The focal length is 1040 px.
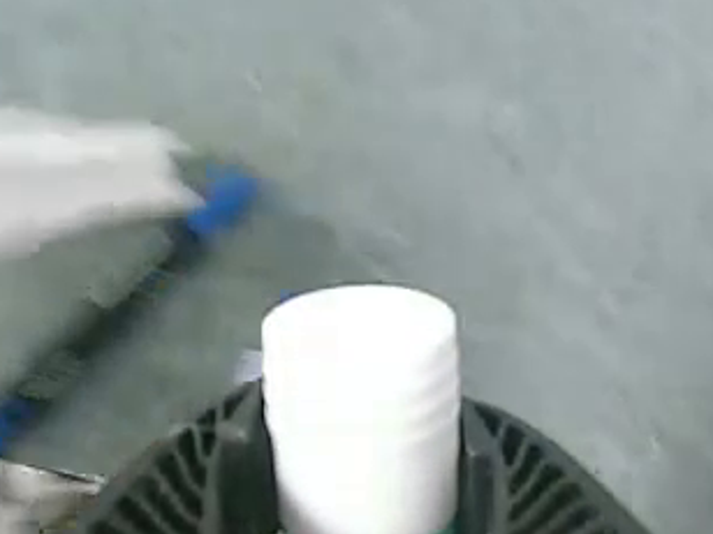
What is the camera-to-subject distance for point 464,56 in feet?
1.168

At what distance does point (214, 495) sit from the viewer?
0.365ft

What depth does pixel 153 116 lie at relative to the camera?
38.0cm

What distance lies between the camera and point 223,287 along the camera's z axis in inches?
13.05

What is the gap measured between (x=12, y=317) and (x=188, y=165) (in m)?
0.075

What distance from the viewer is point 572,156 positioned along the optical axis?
0.325m

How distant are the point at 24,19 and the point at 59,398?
0.561 ft

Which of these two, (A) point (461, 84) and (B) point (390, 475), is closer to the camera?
(B) point (390, 475)

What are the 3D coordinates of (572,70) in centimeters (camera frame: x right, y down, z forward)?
(7.2, -6.6, 34.3)

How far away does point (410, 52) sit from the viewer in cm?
36.3

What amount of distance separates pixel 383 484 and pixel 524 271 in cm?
19.9

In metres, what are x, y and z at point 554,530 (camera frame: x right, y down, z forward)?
(0.020, 0.027, 0.106)

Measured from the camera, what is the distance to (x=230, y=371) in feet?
1.036

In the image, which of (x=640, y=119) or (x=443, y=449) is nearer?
(x=443, y=449)

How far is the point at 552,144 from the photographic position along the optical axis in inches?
12.96

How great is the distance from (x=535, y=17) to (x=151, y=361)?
173 millimetres
